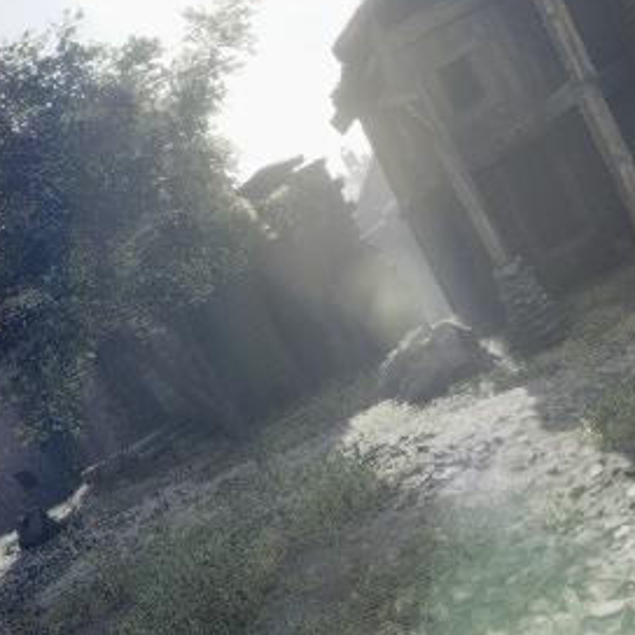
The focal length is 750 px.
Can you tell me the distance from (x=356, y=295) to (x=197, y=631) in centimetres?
1962

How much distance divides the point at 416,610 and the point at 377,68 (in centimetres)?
1215

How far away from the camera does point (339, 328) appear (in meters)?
23.4

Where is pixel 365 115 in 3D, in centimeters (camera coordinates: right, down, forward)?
(140, -522, 2013)

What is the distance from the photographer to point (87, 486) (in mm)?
27027

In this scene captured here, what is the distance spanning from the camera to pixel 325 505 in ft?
30.1

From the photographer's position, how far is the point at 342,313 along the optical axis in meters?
23.2

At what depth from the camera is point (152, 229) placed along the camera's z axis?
18043 mm

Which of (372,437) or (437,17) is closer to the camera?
(372,437)

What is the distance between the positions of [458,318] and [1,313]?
1092cm

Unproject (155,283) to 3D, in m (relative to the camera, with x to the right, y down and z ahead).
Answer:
(-3.96, -0.77, 20.07)

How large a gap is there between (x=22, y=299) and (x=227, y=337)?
34.5ft

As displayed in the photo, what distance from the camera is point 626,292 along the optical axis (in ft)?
45.1

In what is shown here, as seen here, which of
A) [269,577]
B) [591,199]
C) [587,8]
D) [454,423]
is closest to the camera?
[269,577]

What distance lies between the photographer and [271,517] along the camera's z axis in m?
10.6

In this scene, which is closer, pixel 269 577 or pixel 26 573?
pixel 269 577

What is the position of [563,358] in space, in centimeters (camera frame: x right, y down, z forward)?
(395, 66, 1141)

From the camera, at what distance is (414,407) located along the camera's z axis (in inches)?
522

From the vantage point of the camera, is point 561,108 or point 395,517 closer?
point 395,517

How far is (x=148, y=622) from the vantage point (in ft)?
28.1

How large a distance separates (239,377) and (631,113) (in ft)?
49.8

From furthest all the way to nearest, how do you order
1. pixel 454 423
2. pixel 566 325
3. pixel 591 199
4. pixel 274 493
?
pixel 591 199, pixel 566 325, pixel 274 493, pixel 454 423

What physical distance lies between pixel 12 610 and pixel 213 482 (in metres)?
4.41
